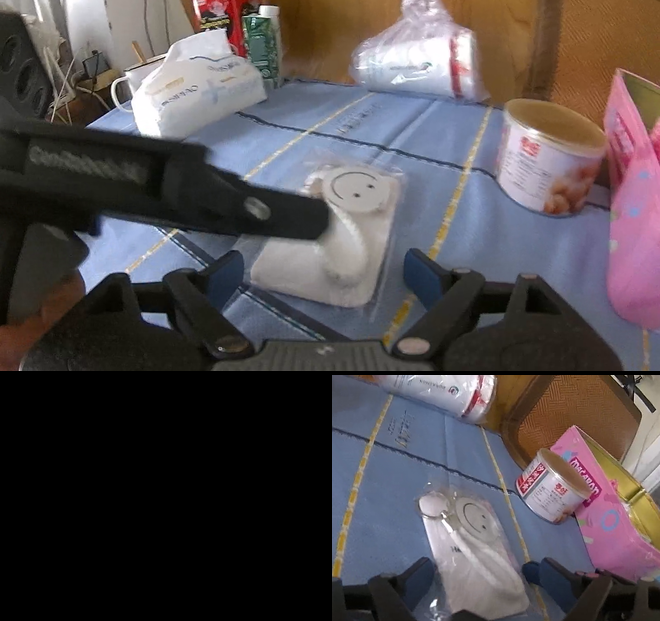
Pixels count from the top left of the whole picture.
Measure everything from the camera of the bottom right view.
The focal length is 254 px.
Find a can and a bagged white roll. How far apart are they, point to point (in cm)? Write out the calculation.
Can: pixel (548, 491), depth: about 27.3 cm
Bagged white roll: pixel (443, 383), depth: about 31.2 cm
Difference across the image: about 19.8 cm
Depth difference = 31.2 - 27.3 = 3.9 cm
Total distance = sqrt(difference across the image^2 + depth difference^2) = sqrt(19.8^2 + 3.9^2) = 20.2 cm
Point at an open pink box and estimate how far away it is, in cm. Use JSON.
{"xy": [620, 535], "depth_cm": 26.4}
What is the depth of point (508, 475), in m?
0.317
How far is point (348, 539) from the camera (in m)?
0.134
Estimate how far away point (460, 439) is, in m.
0.319
